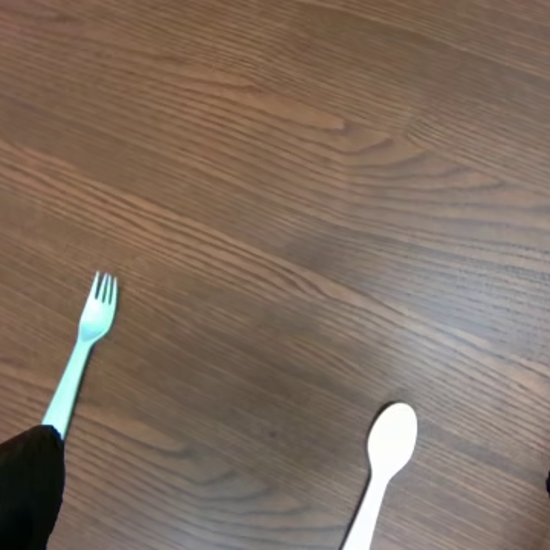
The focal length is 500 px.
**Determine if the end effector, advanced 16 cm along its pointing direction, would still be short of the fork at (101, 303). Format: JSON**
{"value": true}

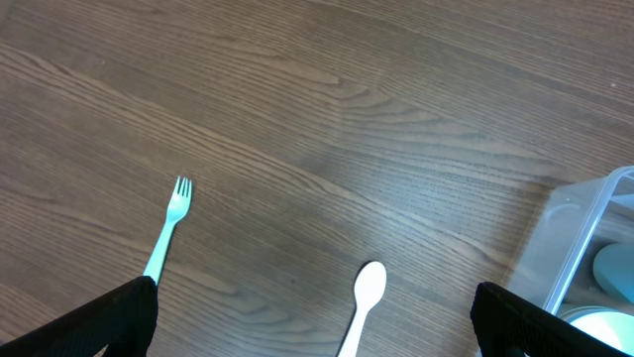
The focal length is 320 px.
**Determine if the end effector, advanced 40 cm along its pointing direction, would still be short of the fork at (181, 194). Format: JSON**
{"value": false}

